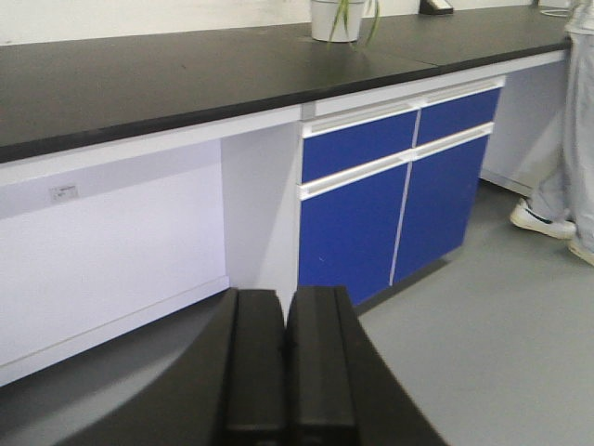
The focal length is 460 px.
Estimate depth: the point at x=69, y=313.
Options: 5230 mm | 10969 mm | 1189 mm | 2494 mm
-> 1189 mm
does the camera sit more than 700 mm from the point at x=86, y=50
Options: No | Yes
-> Yes
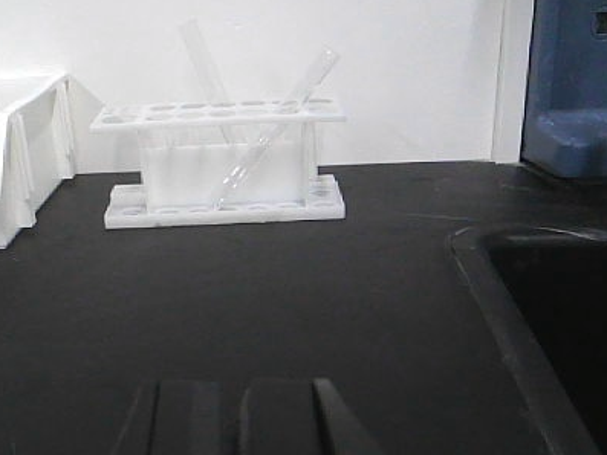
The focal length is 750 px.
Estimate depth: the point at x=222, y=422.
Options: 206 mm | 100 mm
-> 100 mm
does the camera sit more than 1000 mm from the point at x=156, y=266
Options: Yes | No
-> No
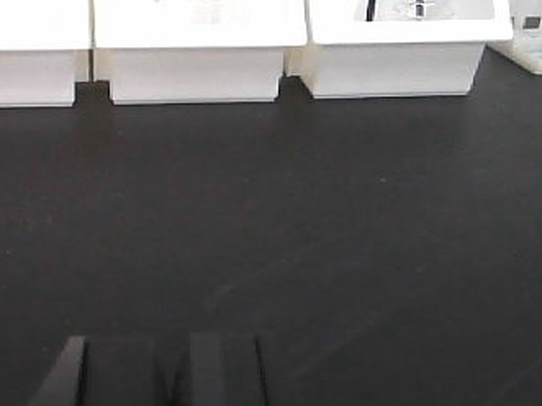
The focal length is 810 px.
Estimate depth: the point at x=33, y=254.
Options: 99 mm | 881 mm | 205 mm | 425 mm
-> 425 mm
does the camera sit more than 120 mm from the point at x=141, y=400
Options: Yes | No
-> No
